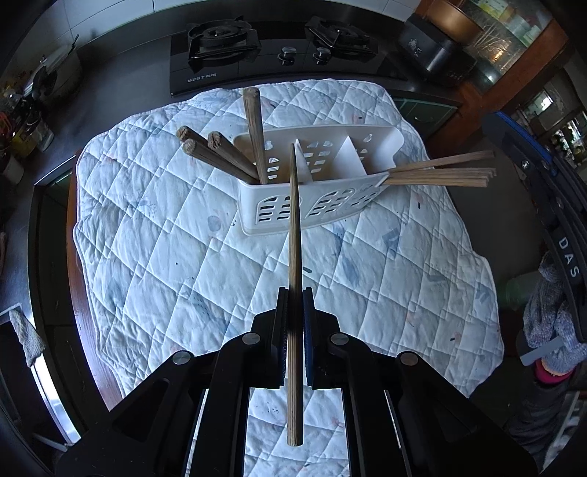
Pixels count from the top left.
Between the surface at (240, 351) and the surface at (162, 133), the more distant from the lens is the surface at (162, 133).
Of the surface at (426, 338) and the surface at (270, 134), the one sitting further away is the surface at (426, 338).
In the real scene, the surface at (162, 133) and the surface at (431, 311) are separated by 57.9 cm, point to point.
